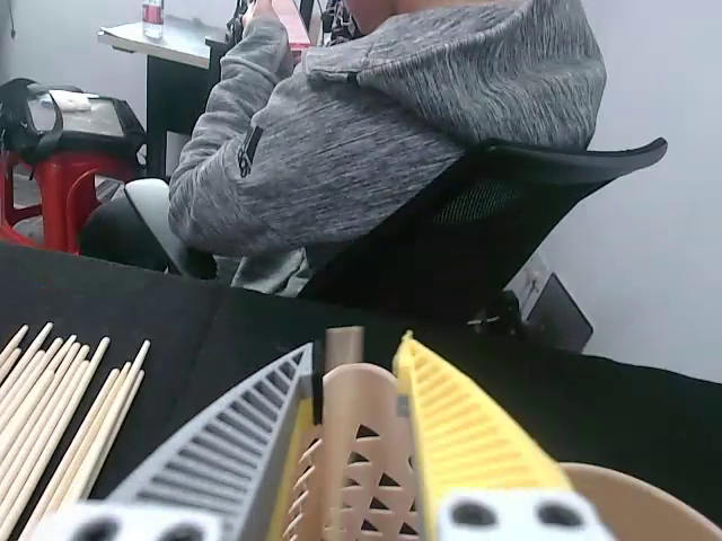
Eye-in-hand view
What is the distance between the camera and the point at (x=377, y=124)? (in mm) Answer in JSON.
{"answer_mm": 423}

Which of the point at (x=403, y=194) or the point at (x=67, y=126) is the shorter distance from the camera? Answer in JSON.
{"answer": "point at (x=403, y=194)"}

Give the depth of the point at (x=248, y=426) relative to the camera. (in mm) Answer in JSON.
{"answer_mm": 97}

